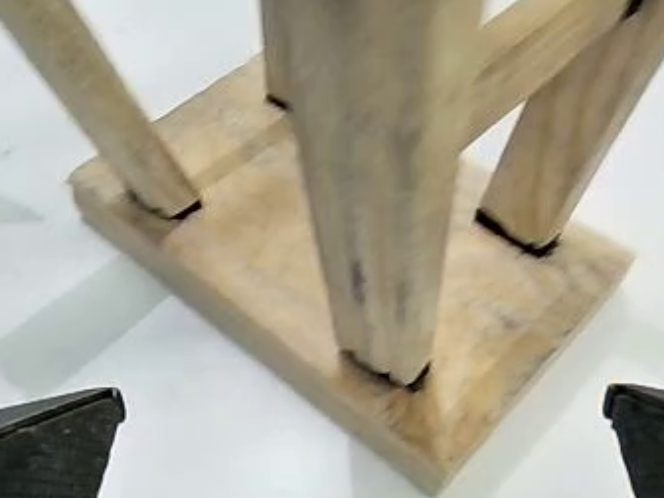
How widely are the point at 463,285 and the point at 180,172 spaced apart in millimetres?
130

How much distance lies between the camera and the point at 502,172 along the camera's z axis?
0.250 metres

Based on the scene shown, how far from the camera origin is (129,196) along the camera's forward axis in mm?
292

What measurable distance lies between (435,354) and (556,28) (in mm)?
118

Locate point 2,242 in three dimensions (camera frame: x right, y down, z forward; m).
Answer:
(-0.167, -0.002, 0.324)

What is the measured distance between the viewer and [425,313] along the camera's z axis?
0.182m

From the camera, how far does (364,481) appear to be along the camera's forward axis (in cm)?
21.9

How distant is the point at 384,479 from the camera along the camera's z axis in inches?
8.62

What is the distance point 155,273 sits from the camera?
296 millimetres

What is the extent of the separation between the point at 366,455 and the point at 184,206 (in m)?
0.137

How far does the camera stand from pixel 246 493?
0.717 ft

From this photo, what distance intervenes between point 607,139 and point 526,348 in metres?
0.080

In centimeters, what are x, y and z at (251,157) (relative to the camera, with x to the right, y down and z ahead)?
(-3.9, -4.3, 31.1)

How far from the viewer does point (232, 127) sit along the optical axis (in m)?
0.325

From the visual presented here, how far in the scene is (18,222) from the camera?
33.1 cm

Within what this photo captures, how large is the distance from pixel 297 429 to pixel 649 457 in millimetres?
169

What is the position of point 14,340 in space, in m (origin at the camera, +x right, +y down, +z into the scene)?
(-0.145, 0.043, 0.283)

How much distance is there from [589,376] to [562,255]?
54 millimetres
